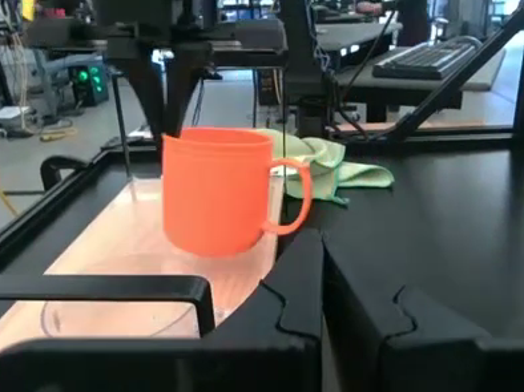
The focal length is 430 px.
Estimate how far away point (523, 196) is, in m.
0.54
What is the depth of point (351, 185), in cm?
59.5
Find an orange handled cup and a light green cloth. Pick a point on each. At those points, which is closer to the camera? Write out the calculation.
Orange handled cup: pixel (217, 160), depth ~ 29.9 cm
Light green cloth: pixel (335, 173), depth ~ 60.9 cm
Compare the depths: 29.9 < 60.9
Answer: orange handled cup
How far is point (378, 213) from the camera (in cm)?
52.1
